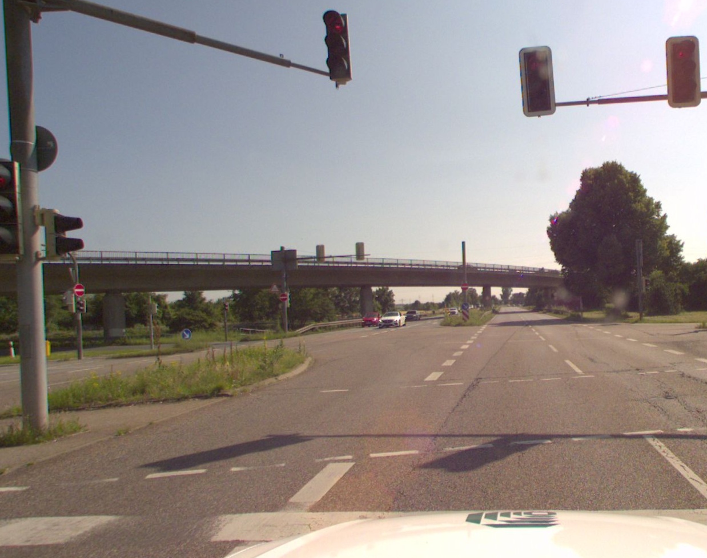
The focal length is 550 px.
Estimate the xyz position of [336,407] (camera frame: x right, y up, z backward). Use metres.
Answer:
(-0.20, -1.97, -8.90)

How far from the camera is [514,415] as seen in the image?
7.21 metres

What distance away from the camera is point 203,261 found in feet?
192

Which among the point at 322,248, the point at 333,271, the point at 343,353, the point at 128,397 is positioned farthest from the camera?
the point at 333,271

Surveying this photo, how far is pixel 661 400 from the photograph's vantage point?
7578 millimetres

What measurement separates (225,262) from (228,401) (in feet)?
166

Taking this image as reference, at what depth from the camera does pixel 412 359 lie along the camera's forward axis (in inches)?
651

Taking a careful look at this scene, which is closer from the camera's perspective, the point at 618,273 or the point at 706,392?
the point at 706,392

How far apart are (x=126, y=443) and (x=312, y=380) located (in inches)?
211

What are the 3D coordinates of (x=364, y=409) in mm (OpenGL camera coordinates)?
(206, -1961, -8585)

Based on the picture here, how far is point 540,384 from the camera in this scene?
9.98m

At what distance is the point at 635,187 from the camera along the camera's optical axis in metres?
47.0

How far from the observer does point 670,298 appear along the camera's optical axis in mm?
55441

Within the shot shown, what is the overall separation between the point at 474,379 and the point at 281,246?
34697mm

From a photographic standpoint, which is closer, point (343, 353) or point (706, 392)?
point (706, 392)

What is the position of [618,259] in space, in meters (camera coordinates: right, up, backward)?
(23.34, 1.85, -45.24)

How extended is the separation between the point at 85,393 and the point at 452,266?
70.6 m

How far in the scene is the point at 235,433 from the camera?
24.7 feet

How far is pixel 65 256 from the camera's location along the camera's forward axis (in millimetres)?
8359

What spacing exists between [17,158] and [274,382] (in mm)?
5940

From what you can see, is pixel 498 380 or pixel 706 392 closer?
pixel 706 392

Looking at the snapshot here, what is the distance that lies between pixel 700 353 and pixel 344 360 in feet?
34.3

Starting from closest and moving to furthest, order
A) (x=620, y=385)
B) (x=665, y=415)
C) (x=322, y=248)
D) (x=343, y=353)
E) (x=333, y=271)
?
1. (x=665, y=415)
2. (x=620, y=385)
3. (x=343, y=353)
4. (x=322, y=248)
5. (x=333, y=271)
